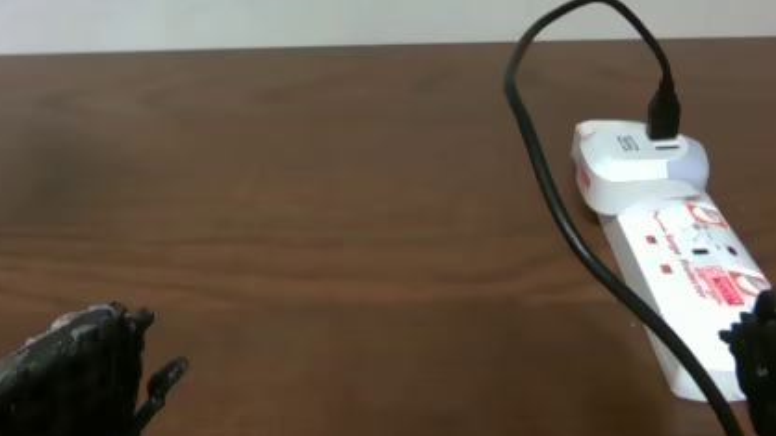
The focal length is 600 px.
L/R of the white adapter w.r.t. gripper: right
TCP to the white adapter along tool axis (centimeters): 17.7
